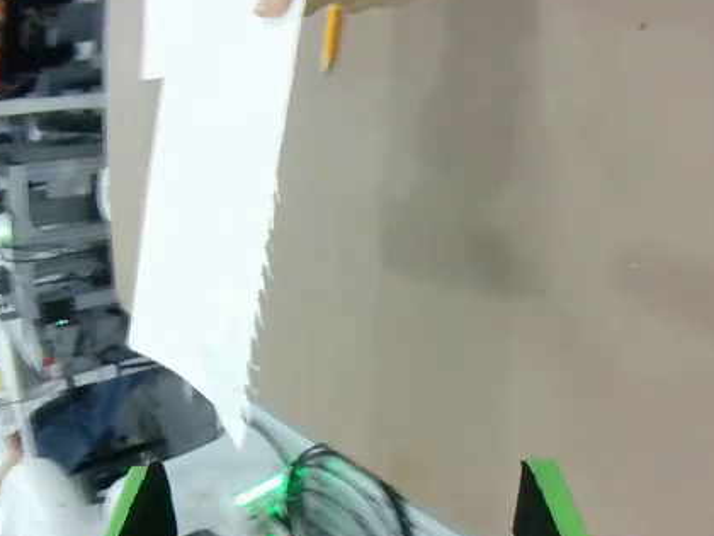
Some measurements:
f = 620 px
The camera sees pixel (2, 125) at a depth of 251 cm.
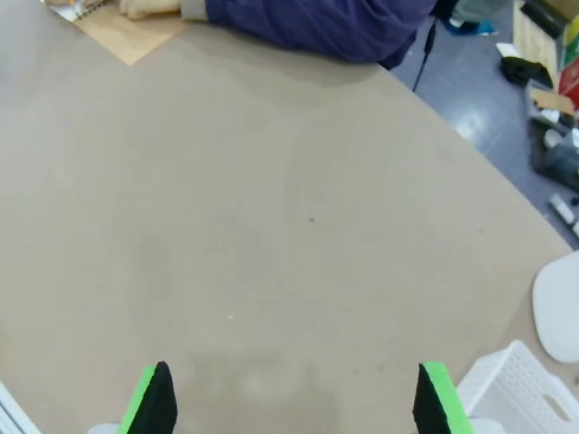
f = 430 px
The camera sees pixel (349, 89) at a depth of 53 cm.
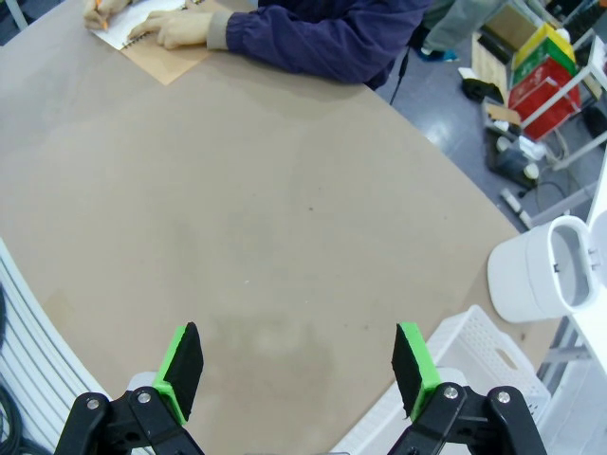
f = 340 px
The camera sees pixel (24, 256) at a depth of 37 cm.
